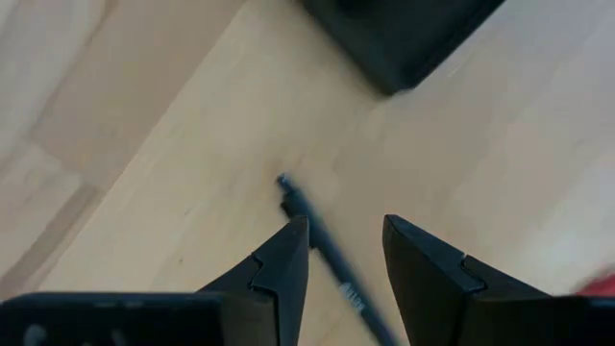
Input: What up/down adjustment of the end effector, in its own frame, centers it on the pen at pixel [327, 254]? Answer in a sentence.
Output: The pen at pixel [327, 254] is 39 mm down.
